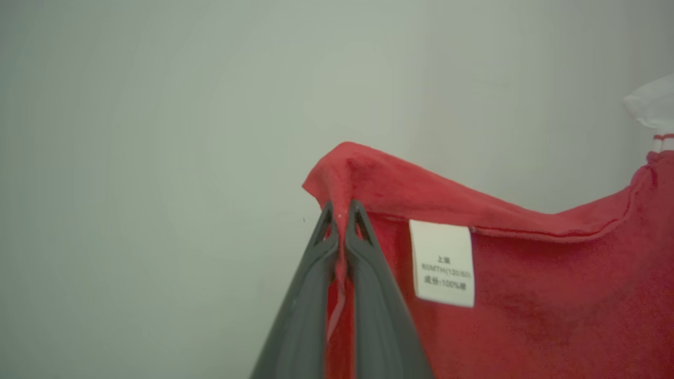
**Estimate the distance from the camera to point (318,133). Use millimetres. No need to be exact. Leave out the unit.**
418

**Estimate the distance from the camera to point (90,99). Use millimetres. No need to be exact. Leave out the unit.**
323

**Estimate the distance from the camera to point (77,328). Use millimetres. No need to be exact. Leave out the unit.**
355

**Estimate the distance from the camera to point (85,50). Use millimetres. No need to be exact. Leave out the unit.**
314

**Estimate the distance from the camera to point (79,238). Use millimetres. No need to be exact. Leave out the unit.**
337

